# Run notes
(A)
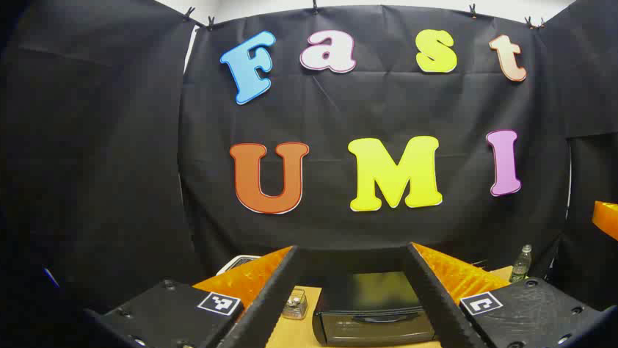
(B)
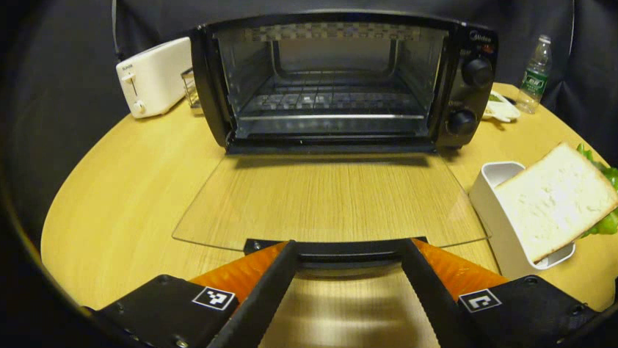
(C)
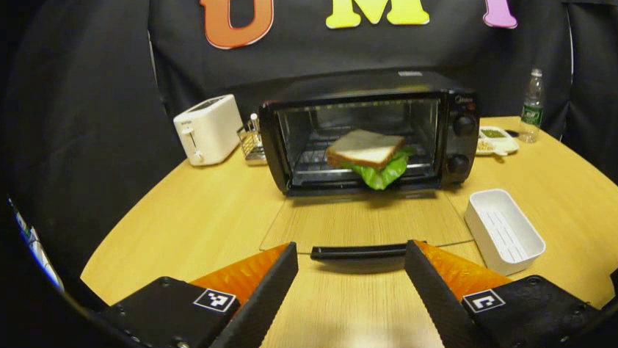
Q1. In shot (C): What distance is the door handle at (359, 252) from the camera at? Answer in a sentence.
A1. The camera's distance to the door handle at (359, 252) comes out to 9.8 inches.

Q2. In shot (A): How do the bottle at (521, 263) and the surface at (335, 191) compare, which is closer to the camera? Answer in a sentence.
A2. The nearer to the camera, of the bottle at (521, 263) and the surface at (335, 191), is the bottle at (521, 263).

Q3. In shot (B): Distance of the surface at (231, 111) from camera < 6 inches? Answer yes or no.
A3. No.

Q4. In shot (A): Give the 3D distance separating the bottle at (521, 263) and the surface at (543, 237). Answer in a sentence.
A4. The estimated distance from the surface at (543, 237) to the bottle at (521, 263) is 16.1 inches.

